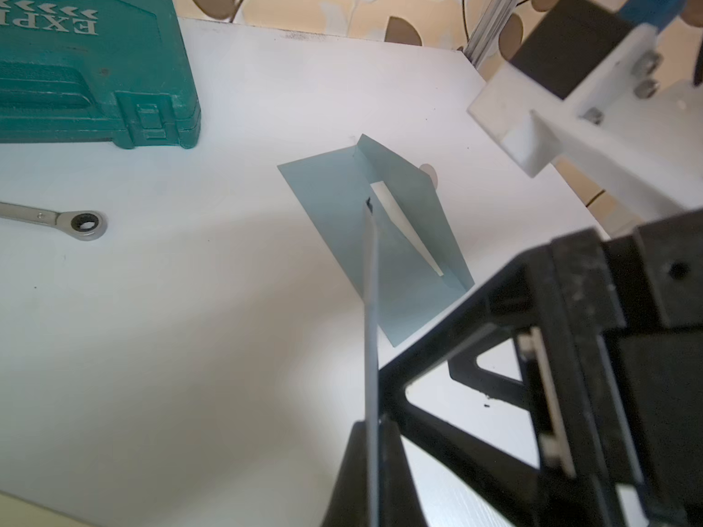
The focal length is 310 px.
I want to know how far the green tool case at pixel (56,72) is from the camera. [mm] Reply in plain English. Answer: The green tool case at pixel (56,72) is at a depth of 262 mm.
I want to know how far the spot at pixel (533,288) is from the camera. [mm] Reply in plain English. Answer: The spot at pixel (533,288) is at a depth of 83 mm.
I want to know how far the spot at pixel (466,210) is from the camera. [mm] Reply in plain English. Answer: The spot at pixel (466,210) is at a depth of 394 mm.
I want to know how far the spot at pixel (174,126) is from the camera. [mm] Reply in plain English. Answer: The spot at pixel (174,126) is at a depth of 294 mm.
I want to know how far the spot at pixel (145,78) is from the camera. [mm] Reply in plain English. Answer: The spot at pixel (145,78) is at a depth of 273 mm.
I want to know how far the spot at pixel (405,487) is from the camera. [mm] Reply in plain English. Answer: The spot at pixel (405,487) is at a depth of 66 mm.
